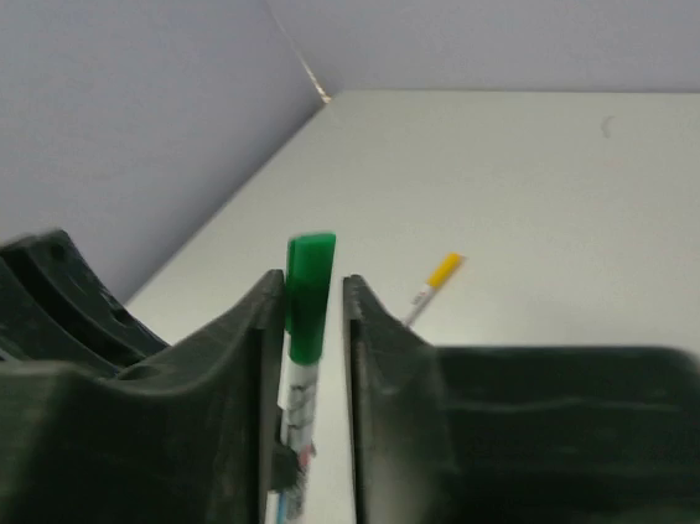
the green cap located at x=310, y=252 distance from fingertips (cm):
1.3
